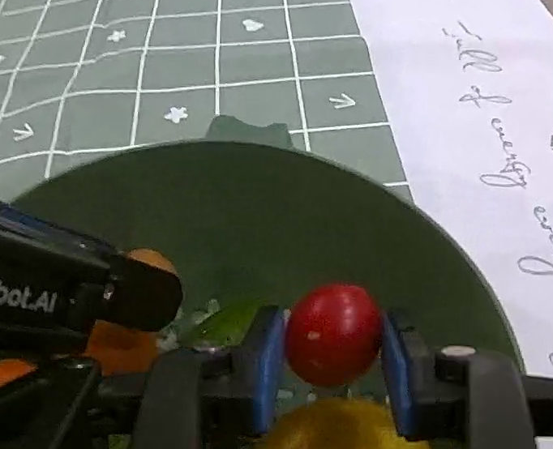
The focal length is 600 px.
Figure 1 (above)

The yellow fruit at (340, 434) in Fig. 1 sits seven inches from the camera.
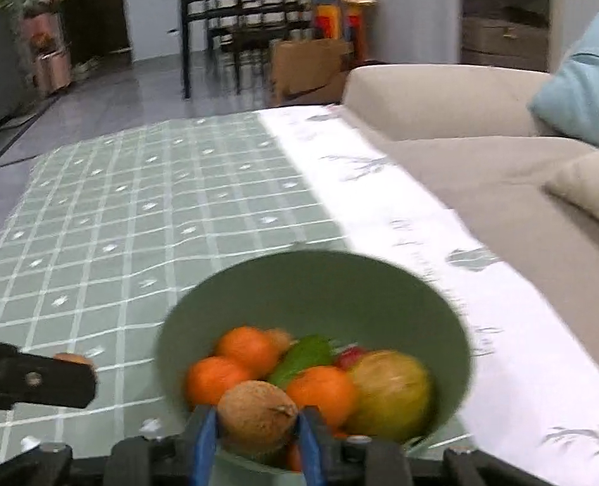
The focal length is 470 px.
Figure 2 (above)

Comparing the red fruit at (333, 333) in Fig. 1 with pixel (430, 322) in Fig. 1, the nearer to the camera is the red fruit at (333, 333) in Fig. 1.
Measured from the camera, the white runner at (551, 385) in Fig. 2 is thirteen inches away.
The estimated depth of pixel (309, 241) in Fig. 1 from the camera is nine inches.
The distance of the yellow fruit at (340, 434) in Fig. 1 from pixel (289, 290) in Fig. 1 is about three inches.
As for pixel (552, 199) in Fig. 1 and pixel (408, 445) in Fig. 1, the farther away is pixel (552, 199) in Fig. 1.
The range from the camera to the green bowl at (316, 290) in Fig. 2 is fourteen inches.
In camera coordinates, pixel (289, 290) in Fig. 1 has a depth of nine inches.
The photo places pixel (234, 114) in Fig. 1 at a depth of fourteen inches.
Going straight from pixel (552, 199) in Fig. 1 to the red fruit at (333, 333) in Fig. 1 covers eight inches.
